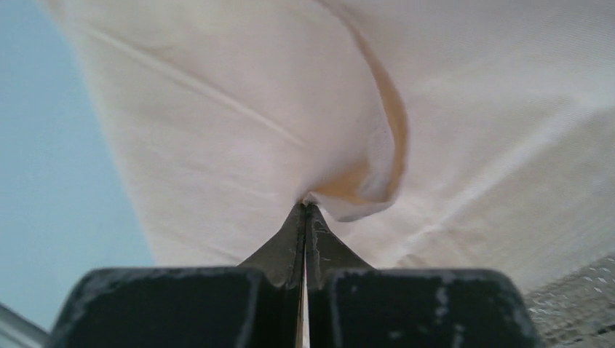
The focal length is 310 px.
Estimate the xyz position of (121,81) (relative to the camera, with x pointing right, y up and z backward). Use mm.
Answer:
(-100, 50, -169)

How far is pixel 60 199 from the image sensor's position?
209 millimetres

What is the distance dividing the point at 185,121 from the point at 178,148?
0.017 m

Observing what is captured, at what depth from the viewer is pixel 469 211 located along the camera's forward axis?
0.173 m

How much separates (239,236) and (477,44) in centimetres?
16.7

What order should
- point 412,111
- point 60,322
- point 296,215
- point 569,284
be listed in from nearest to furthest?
point 60,322, point 296,215, point 412,111, point 569,284

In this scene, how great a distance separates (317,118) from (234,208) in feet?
0.252

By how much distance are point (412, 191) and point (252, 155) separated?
9.1 cm

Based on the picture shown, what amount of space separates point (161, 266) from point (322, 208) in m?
0.126

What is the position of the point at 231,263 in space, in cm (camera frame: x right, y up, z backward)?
(-5.1, -6.1, -21.1)

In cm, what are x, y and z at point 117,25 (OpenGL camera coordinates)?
(-9.6, 7.4, -15.7)

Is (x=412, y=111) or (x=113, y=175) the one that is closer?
(x=412, y=111)

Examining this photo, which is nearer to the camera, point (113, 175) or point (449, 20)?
point (449, 20)

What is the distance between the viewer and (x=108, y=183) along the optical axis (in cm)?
19.7

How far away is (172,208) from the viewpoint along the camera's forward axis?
0.653 ft

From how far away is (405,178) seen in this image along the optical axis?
0.170m

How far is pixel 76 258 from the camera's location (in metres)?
0.231

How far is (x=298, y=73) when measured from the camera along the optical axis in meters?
0.155

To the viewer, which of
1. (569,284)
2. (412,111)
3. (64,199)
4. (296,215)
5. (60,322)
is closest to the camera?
(60,322)

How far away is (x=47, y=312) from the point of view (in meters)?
0.266

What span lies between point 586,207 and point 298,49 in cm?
17.0

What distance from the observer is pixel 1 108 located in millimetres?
186

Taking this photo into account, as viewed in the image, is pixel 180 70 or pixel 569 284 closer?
pixel 180 70
